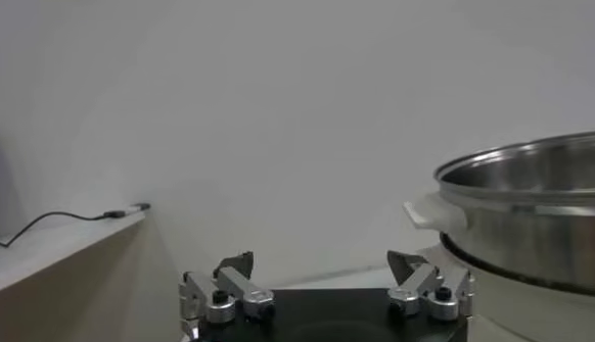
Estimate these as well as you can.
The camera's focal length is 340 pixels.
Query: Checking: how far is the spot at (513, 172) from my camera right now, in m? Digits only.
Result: 0.429
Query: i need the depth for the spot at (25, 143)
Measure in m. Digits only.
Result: 0.692
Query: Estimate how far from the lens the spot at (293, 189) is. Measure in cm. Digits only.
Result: 66.5
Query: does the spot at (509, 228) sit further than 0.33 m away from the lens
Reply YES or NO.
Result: NO
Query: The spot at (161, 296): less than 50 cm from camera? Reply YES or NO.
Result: NO
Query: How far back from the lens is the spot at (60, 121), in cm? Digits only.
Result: 68.1
